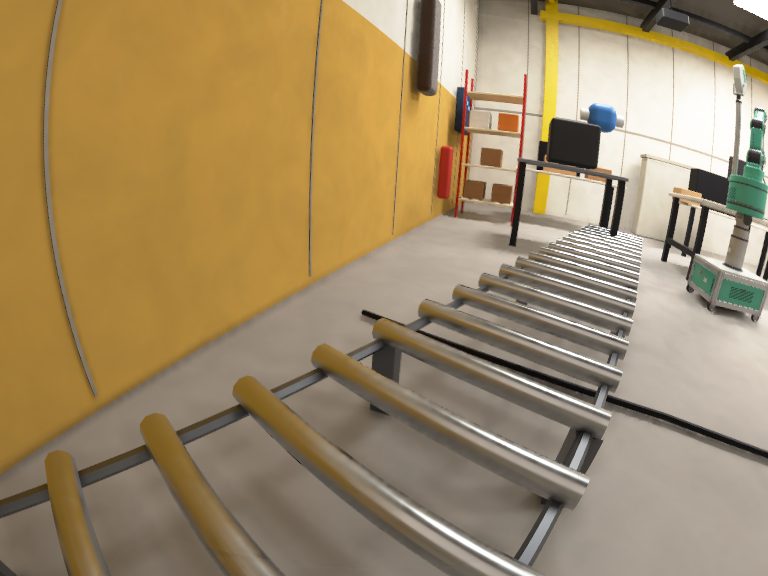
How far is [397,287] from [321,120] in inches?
37.08

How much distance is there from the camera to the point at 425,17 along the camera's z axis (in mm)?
2337

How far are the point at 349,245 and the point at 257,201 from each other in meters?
0.901

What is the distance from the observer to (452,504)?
65.9cm

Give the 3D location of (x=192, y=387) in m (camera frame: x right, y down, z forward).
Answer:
(-0.587, 0.305, 0.958)

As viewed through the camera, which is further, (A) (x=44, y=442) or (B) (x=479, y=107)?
(B) (x=479, y=107)

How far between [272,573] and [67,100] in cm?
102.7

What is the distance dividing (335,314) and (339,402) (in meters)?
0.590

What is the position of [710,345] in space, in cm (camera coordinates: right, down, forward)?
(175.2, 30.9, 133.0)

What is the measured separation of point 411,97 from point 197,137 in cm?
218.6

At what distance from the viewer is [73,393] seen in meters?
0.690

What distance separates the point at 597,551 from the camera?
1.640ft

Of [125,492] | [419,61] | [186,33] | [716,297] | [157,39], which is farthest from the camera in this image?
[419,61]

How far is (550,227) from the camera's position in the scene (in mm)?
4301

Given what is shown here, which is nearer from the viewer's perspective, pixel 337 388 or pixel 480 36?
pixel 337 388

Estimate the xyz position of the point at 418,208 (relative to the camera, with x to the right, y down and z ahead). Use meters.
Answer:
(0.337, -0.777, 3.419)

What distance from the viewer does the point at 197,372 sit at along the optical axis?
103.2 centimetres

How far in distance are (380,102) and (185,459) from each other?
230.4 cm

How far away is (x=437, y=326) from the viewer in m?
1.470

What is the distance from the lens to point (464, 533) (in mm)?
353

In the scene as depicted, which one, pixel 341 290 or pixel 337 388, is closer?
pixel 337 388

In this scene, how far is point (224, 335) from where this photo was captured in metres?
1.274

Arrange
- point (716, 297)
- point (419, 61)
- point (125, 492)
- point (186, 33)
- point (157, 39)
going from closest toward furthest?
1. point (125, 492)
2. point (157, 39)
3. point (186, 33)
4. point (716, 297)
5. point (419, 61)
